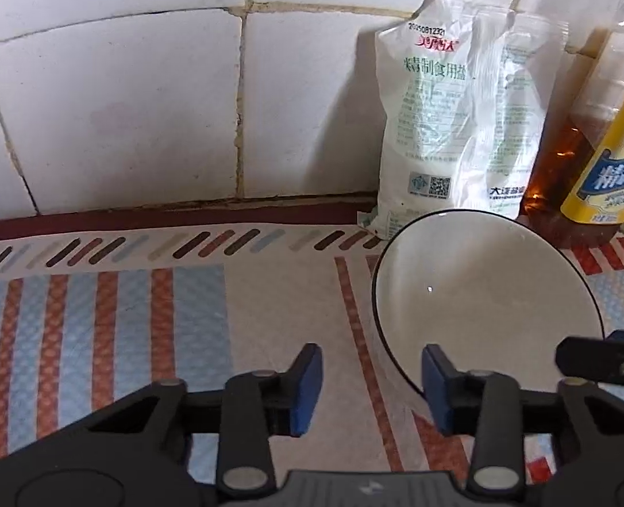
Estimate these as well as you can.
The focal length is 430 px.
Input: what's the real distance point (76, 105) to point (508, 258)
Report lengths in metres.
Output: My estimate is 0.250 metres.
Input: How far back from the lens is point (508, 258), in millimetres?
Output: Point (508, 258) sits about 201 millimetres away.
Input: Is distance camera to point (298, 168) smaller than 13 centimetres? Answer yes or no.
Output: No.
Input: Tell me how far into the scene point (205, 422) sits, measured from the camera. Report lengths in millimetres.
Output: It's roughly 92 millimetres from the lens.
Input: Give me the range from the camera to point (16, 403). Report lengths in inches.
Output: Roughly 7.1 inches.
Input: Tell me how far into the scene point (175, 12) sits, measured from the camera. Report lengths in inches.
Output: Roughly 7.1 inches.
